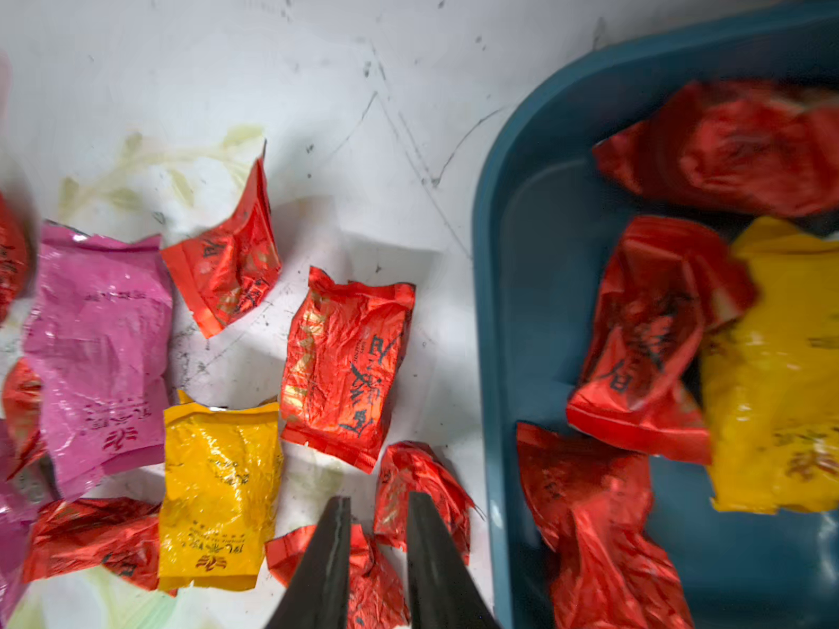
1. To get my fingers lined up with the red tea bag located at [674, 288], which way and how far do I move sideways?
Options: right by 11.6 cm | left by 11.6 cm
right by 11.6 cm
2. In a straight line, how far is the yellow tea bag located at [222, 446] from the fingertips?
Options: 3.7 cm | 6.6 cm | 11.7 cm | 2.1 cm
11.7 cm
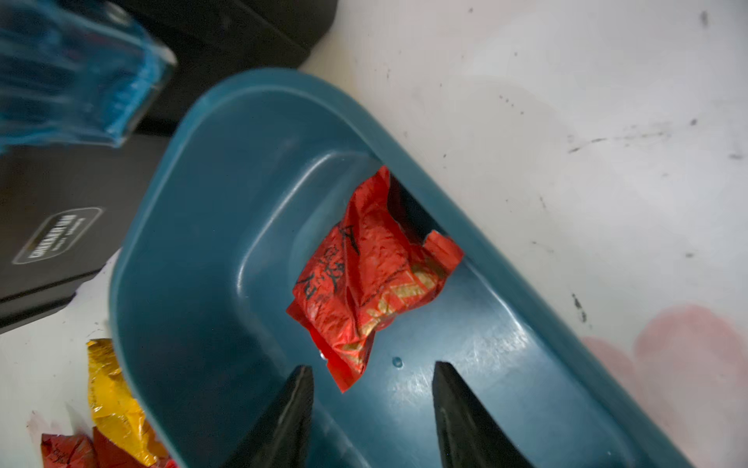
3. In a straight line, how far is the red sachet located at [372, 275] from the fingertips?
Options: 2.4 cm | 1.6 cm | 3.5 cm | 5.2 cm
3.5 cm
